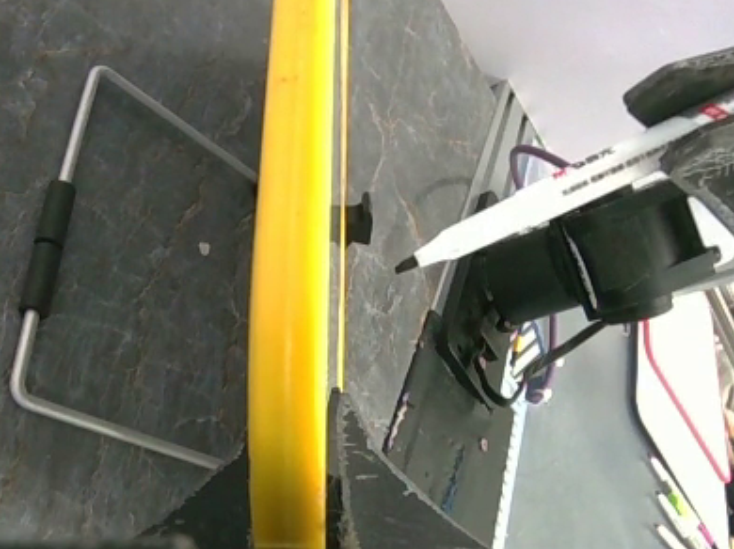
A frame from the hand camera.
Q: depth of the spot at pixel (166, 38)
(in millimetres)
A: Looks like 361 millimetres.
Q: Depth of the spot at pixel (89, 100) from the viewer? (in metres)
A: 0.305 metres or so.
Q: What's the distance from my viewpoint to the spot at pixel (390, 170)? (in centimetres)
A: Roughly 51.6 centimetres.
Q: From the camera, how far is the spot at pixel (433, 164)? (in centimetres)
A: Somewhere near 58.1 centimetres.
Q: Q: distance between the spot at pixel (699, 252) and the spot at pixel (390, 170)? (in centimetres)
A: I'd say 20.3 centimetres.
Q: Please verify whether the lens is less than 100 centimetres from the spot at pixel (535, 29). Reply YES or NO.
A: YES
